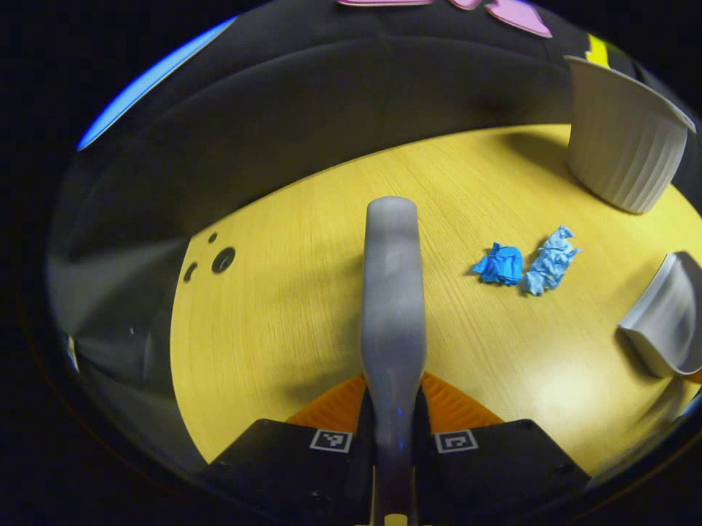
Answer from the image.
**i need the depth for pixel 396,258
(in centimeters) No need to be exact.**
13 cm

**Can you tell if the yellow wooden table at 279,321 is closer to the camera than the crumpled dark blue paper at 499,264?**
no

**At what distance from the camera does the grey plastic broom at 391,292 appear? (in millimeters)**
118 mm

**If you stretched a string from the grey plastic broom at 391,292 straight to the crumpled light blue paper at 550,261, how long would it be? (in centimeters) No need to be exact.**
17 cm

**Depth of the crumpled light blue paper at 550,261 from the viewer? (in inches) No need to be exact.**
6 in

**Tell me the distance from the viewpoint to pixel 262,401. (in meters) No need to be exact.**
0.19 m

